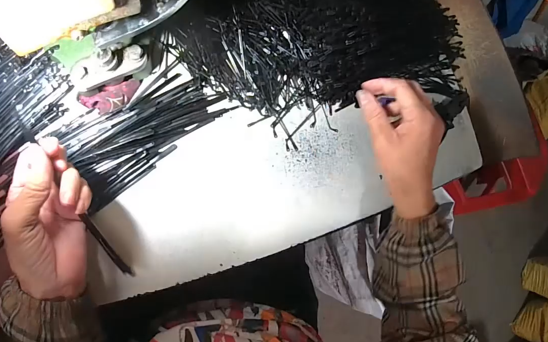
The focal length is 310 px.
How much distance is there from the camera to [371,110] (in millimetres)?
302

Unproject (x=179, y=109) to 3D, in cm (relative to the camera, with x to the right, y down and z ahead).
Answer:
(-9.7, -6.5, 30.7)

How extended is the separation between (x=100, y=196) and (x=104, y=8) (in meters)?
0.20

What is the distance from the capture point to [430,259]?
27.2 centimetres

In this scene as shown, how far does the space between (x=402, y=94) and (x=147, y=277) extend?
30.9cm

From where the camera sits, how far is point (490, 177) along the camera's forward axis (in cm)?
136.4

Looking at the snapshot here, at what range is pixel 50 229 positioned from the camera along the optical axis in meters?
0.20

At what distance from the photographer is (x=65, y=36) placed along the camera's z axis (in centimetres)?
15.1

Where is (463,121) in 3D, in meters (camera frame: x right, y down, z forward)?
(0.305, -0.081, 0.426)

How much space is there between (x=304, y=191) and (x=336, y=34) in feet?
0.60

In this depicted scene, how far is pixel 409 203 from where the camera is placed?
0.28 m

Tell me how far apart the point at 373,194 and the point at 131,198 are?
269 mm

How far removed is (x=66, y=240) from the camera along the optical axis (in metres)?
0.20

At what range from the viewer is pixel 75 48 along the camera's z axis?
0.883 feet

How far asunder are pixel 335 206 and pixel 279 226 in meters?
0.07

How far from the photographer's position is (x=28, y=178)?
17.4 cm

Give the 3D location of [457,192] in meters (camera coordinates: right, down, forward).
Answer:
(0.818, 0.086, 1.202)
